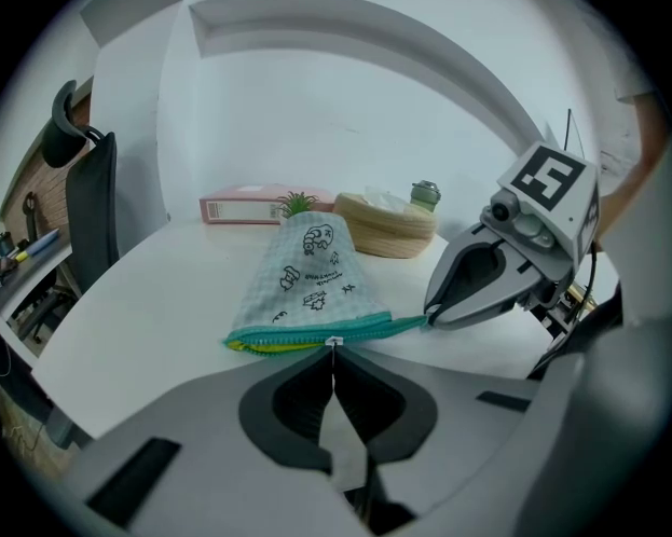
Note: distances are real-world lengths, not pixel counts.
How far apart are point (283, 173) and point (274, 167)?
0.04 meters

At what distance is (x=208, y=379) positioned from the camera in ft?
0.34

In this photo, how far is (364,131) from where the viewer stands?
1.596 feet

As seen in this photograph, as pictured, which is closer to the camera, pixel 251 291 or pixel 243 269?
pixel 251 291

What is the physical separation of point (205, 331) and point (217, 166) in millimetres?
638

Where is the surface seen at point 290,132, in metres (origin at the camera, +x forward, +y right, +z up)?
(0.453, -0.155, 0.474)

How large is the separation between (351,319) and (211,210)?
1.219 feet

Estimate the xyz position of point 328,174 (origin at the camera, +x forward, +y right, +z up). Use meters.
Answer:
(0.561, -0.027, 0.356)

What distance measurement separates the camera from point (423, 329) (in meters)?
0.16

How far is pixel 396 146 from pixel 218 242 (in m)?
0.68

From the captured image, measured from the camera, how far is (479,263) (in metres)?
0.13

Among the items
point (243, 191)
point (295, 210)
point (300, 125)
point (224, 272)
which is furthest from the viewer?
point (300, 125)

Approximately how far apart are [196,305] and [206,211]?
267 millimetres

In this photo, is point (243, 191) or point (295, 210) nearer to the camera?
point (295, 210)

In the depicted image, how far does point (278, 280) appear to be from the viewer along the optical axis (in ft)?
0.49

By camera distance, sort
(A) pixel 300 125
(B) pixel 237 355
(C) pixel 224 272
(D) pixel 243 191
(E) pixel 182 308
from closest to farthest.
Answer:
(B) pixel 237 355, (E) pixel 182 308, (C) pixel 224 272, (D) pixel 243 191, (A) pixel 300 125

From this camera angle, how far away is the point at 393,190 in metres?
0.63

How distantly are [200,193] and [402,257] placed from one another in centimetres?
74.4

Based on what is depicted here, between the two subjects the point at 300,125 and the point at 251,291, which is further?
the point at 300,125

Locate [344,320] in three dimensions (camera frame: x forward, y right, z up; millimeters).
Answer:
(140, 8, -46)

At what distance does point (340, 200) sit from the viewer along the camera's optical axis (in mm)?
283

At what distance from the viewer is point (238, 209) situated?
311 mm

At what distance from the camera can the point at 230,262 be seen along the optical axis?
0.21 meters
